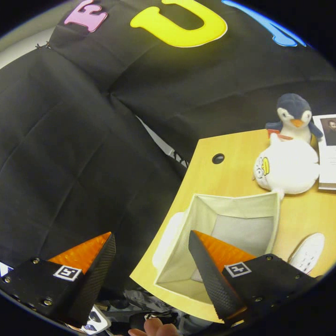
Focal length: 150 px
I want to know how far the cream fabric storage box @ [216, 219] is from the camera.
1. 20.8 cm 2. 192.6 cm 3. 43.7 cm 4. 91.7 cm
3.
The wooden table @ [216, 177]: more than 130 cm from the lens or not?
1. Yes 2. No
2.
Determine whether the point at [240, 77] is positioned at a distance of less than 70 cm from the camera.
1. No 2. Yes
2.
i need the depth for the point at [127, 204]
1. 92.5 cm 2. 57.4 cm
1.
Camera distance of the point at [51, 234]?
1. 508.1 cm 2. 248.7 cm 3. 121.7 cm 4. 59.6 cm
4.
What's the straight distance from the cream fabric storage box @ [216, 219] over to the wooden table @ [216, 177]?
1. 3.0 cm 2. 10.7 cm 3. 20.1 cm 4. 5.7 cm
3.
